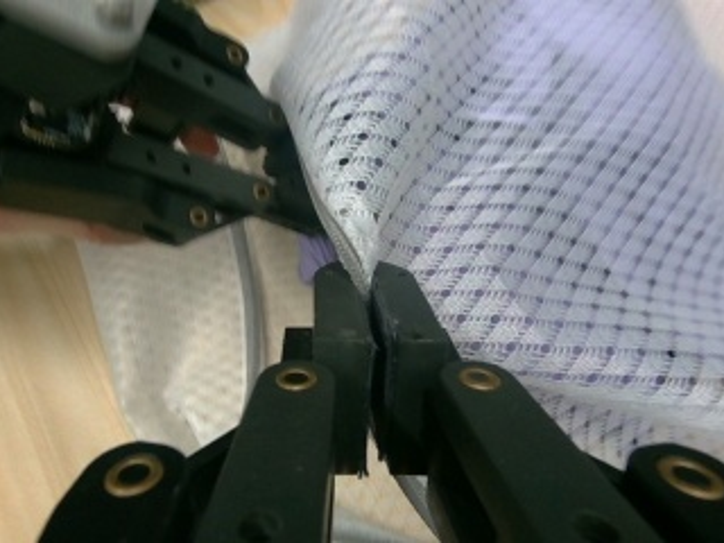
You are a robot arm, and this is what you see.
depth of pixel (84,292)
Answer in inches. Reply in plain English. The depth of pixel (84,292) is 8.5 inches.
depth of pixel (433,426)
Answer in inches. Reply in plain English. The depth of pixel (433,426) is 3.0 inches.
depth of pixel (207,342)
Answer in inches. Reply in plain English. The depth of pixel (207,342) is 8.2 inches.
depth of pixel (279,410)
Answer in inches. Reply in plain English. The depth of pixel (279,410) is 2.5 inches.
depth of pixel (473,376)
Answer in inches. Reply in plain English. The depth of pixel (473,376) is 2.9 inches.
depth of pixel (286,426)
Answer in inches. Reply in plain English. The depth of pixel (286,426) is 2.4 inches.
